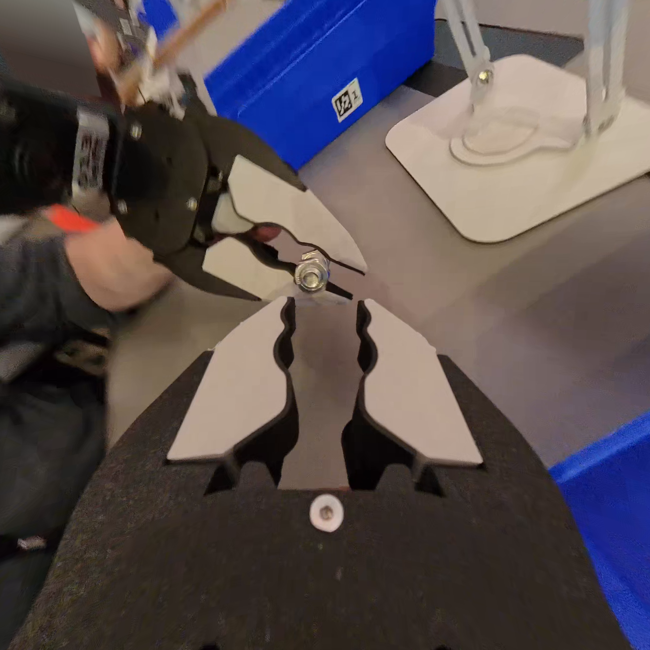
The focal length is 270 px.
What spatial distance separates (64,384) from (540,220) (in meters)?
0.722

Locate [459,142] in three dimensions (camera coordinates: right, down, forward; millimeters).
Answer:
(140, -190, 283)

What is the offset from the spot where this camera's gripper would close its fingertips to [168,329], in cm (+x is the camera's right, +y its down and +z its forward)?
(-21.4, 1.8, 22.9)

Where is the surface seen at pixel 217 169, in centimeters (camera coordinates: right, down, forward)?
(-5.9, -8.6, 15.1)

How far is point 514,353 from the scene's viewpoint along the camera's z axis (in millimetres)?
192

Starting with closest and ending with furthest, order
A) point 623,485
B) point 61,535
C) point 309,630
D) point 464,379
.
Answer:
point 309,630
point 464,379
point 623,485
point 61,535

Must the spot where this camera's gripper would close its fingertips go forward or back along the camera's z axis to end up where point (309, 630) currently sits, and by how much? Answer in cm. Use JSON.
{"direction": "back", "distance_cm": 10.5}

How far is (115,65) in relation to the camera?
4.904 feet

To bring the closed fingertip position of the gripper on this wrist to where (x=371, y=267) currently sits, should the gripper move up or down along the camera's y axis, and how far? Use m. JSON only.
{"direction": "up", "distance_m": 0.047}

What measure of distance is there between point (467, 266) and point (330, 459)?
196mm

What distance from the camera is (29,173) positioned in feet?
0.312

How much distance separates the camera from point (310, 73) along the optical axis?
0.316m

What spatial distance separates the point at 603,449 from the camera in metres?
0.082

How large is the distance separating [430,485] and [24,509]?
1.192 ft

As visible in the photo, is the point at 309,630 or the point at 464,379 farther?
the point at 464,379

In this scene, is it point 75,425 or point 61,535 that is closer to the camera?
point 61,535

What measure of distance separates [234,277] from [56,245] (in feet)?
0.997

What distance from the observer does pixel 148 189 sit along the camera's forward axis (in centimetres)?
15.1

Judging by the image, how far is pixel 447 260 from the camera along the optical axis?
9.57 inches

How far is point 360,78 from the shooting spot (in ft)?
1.140

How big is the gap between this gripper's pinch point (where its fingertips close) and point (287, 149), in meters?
0.323

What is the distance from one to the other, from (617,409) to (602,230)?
0.430 feet

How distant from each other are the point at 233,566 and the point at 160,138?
18.2 cm

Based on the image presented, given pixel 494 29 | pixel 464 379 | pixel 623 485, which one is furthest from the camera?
pixel 494 29

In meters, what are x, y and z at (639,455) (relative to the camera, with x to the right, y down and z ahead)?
(0.168, 0.070, 0.146)

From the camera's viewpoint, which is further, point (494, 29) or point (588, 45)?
point (494, 29)

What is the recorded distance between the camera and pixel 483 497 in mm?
55
